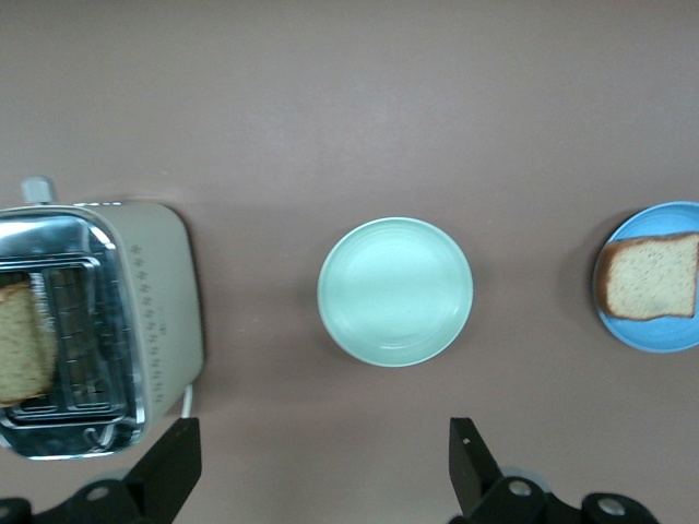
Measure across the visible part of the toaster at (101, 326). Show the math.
Physical span ≈ 24.9 cm
Endpoints: (101, 203), (101, 454)
Span in the image = 454 − 203 = 251 px
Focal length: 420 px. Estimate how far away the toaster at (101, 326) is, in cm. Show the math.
Distance = focal length × physical span ÷ span in the image = 420 × 24.9 ÷ 251 = 41.7 cm
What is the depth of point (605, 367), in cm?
58.8
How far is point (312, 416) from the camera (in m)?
0.603
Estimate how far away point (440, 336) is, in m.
0.569
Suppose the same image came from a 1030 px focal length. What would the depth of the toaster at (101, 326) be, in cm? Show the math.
Distance = focal length × physical span ÷ span in the image = 1030 × 24.9 ÷ 251 = 102.2 cm
